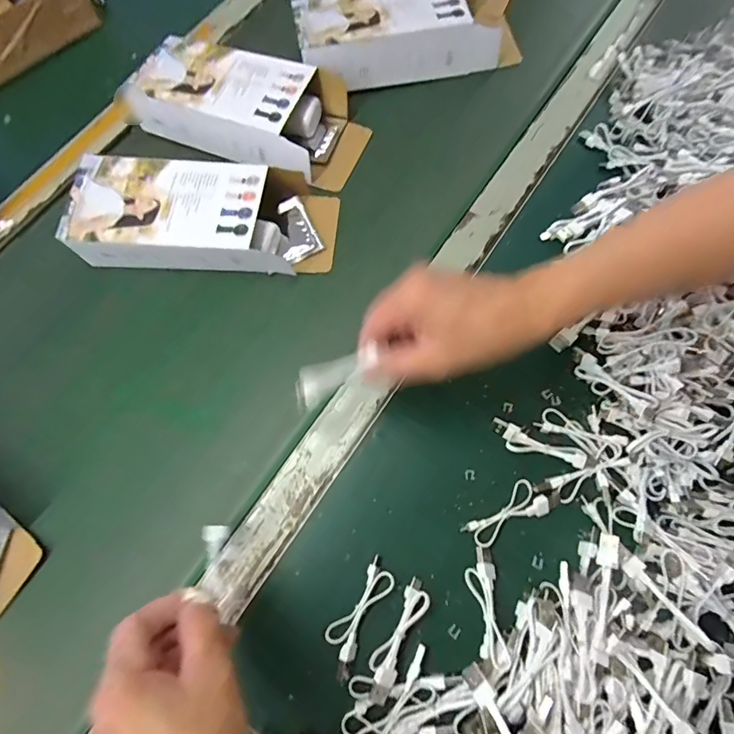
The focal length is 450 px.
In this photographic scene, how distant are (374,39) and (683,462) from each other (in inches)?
19.63

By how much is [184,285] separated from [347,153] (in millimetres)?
234

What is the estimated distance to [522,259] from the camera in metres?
0.425

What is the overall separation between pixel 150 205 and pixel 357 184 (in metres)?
0.239

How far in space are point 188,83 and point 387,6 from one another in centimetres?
23.4

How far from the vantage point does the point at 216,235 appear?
16.00 inches

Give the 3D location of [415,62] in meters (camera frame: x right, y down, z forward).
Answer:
(0.056, -0.349, 0.509)

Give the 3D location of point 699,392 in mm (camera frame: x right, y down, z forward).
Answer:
(262, 20, 351)

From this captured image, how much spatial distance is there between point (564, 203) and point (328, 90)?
0.282 meters

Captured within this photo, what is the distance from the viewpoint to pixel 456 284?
0.969 feet

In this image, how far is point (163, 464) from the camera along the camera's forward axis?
1.539 ft

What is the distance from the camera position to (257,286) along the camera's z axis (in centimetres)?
52.8

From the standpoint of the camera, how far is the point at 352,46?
476 millimetres

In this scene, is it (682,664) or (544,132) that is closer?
(682,664)

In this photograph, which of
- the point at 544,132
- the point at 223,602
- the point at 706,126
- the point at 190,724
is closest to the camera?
the point at 190,724

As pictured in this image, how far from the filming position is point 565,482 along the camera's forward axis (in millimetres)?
341

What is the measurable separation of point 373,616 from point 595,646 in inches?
5.90

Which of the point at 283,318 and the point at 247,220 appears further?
the point at 283,318

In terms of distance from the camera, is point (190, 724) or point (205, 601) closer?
point (190, 724)

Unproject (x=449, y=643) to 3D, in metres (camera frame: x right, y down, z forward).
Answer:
(0.059, 0.199, 0.320)

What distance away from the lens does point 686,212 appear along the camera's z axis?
252 millimetres

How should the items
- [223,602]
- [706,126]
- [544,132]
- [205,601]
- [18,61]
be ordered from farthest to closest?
[18,61] → [544,132] → [706,126] → [223,602] → [205,601]

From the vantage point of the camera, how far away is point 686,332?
342 millimetres
